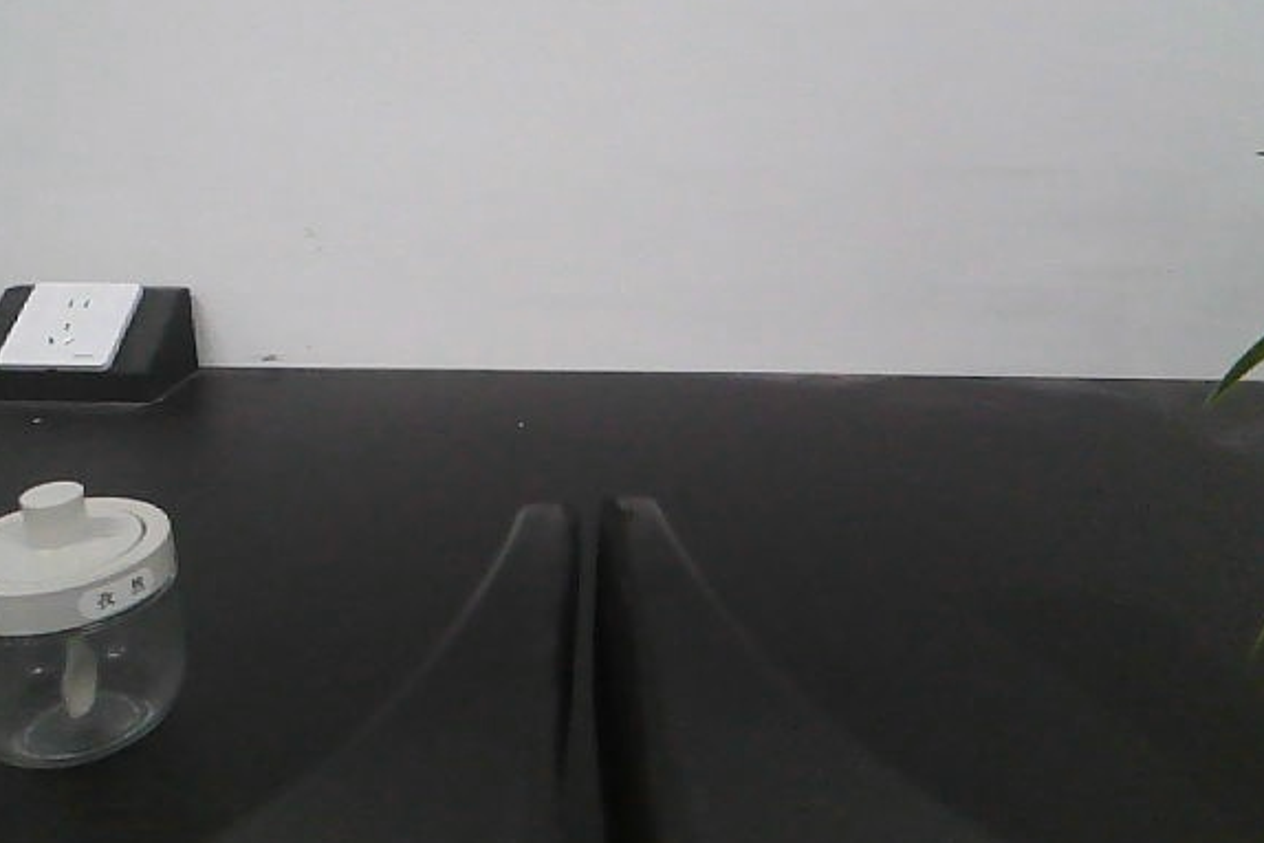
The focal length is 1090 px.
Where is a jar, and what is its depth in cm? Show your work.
Pixel: (62, 623)
Opposite edges: (48, 482), (81, 762)
Size in the image = √((81 − 48)² + (762 − 482)²) = 282 px
Real size ≈ 10.4 cm
Distance = focal length × real size ÷ size in the image = 1090 × 10.4 ÷ 282 = 40.2 cm
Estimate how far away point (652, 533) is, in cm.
11.3
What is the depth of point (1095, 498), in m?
0.649
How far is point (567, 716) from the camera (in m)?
0.082
